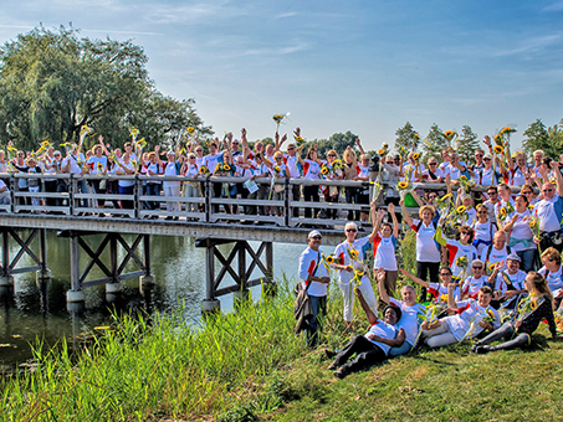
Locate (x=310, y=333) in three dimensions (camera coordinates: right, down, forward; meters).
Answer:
(0.37, 1.61, 8.36)

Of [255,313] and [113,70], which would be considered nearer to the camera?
[255,313]

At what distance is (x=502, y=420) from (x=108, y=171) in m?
12.0

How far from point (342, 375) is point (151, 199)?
851cm

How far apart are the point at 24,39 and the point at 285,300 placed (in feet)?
111

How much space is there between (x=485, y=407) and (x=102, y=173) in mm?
11485

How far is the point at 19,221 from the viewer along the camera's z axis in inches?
649

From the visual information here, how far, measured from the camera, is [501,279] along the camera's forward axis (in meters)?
7.95

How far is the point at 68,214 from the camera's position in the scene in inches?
622

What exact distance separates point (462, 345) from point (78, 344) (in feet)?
26.9

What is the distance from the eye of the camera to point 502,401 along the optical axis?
18.9ft

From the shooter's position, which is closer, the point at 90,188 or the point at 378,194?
the point at 378,194

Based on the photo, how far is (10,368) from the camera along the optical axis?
1107 centimetres

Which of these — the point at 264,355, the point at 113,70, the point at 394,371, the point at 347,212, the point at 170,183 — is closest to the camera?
the point at 394,371

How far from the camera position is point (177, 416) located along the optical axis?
6700mm

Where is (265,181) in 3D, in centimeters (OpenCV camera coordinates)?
(-32, -58, 1256)

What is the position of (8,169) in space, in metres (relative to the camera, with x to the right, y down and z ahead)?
(-7.73, -1.18, 17.64)

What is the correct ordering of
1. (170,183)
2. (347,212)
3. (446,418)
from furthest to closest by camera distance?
(170,183) > (347,212) > (446,418)

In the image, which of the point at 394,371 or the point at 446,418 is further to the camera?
the point at 394,371

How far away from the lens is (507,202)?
9.02 m

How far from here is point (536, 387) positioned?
19.3 ft

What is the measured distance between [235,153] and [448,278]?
7245 mm

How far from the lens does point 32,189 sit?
16.7 metres
